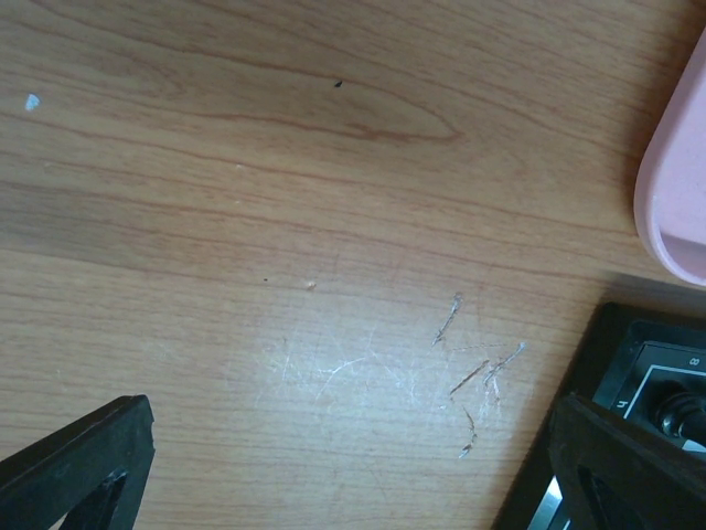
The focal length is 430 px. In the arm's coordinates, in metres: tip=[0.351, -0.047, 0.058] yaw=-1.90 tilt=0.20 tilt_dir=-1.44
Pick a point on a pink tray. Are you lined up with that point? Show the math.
Pink tray: pixel (667, 214)
Spot straight below the gripper: (326, 328)
Offset right in the picture ≈ 0.112 m
Offset up in the picture ≈ 0.033 m
Picture right, in the arm's axes = (cos(yaw), sin(yaw)) = (cos(-1.90), sin(-1.90)) = (-0.323, -0.946)
Picture up, in the arm's axes = (-sin(yaw), cos(yaw)) = (0.946, -0.323)
Move = offset right · picture right + offset up · picture up = 0.112 · (-0.323, -0.946) + 0.033 · (0.946, -0.323) = (-0.005, -0.117) m
Goal = tip + move = (0.351, -0.047) + (-0.005, -0.117) = (0.346, -0.164) m
Length of the move = √((-0.005)² + (-0.117)²) = 0.117 m
Lined up (within 0.02 m)? 0.117 ≥ 0.02, so no
